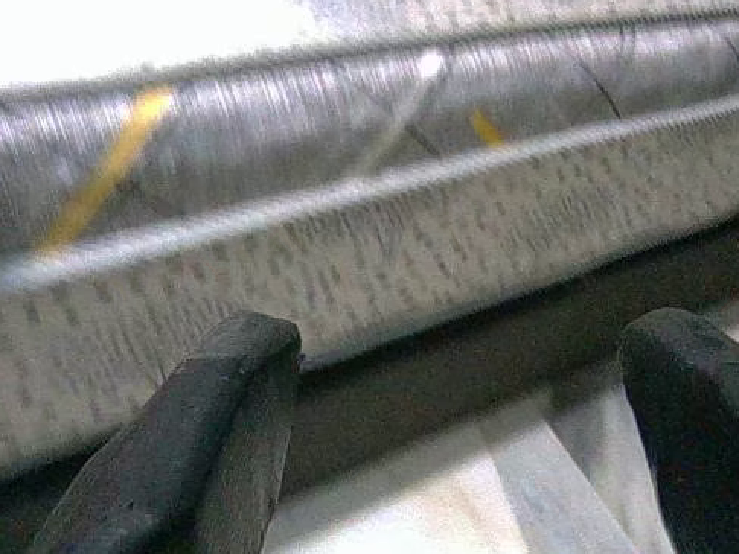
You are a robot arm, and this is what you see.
What distance is pixel column 153, row 506 from the camera at? I need it in meters. Leave out the unit.
0.057

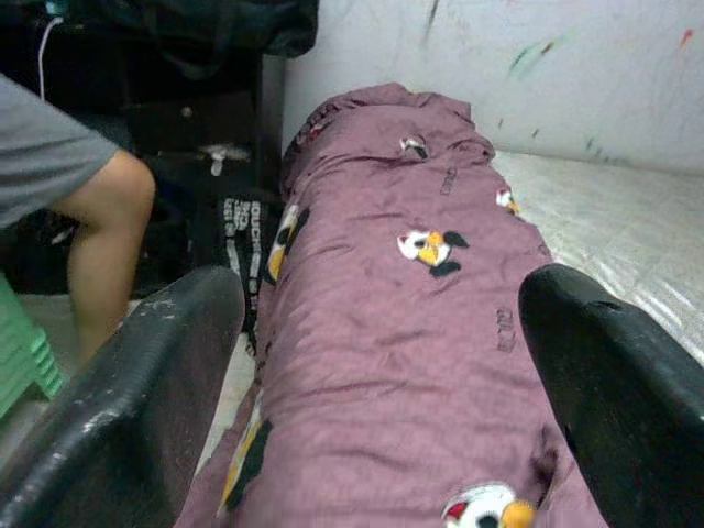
What distance is the quilt at column 407, row 298 from the camera at? I need it in meters. Leave out the unit.
0.661

